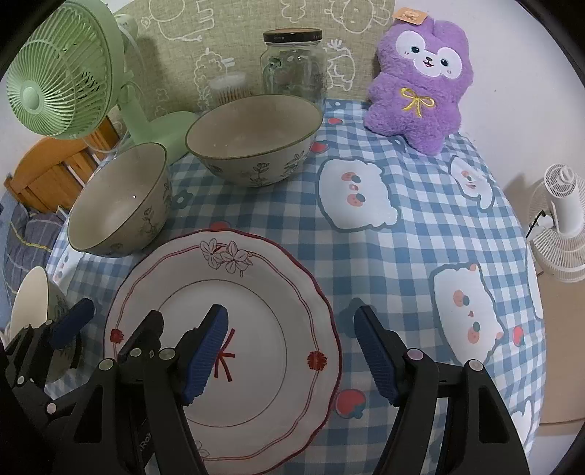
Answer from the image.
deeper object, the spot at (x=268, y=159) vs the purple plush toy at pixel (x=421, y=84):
The purple plush toy at pixel (x=421, y=84).
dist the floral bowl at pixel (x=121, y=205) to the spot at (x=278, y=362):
226 millimetres.
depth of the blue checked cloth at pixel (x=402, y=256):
181 millimetres.
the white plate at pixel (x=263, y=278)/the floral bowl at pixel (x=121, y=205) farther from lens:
The floral bowl.
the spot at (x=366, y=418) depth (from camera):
121 millimetres.
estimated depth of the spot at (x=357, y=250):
184 millimetres.
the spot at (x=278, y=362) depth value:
141 millimetres.
